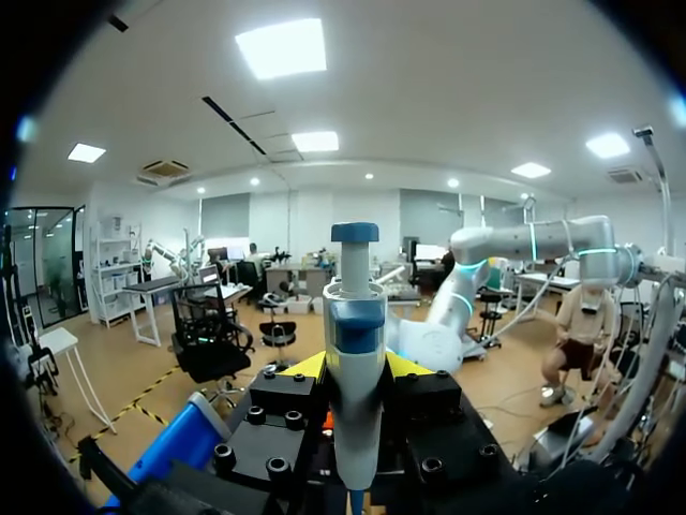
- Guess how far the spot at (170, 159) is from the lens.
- Approx. 233.1 centimeters
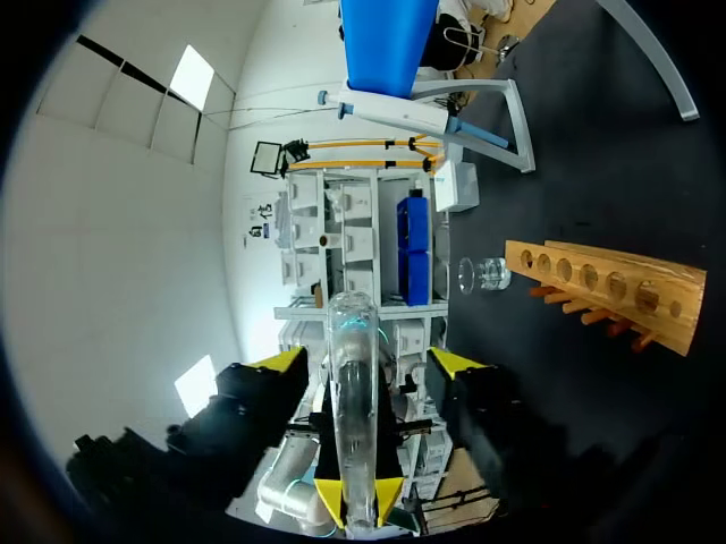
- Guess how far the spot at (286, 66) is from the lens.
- Approx. 208.7 centimeters
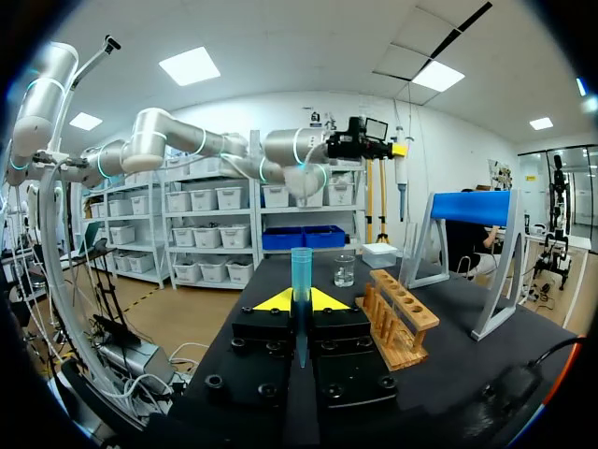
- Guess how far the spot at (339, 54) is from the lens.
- Approx. 157.9 centimeters
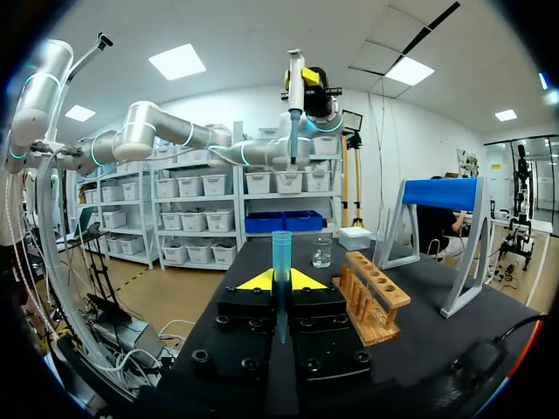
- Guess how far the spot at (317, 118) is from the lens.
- Approx. 43.3 centimeters
